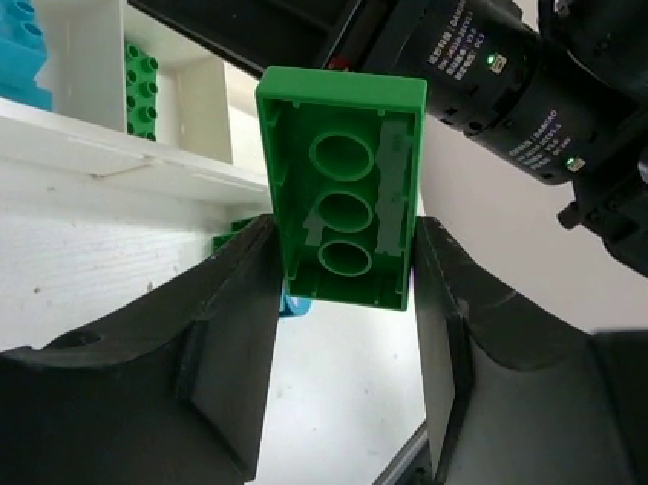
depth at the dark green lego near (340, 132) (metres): 0.115
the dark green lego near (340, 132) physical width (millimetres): 30
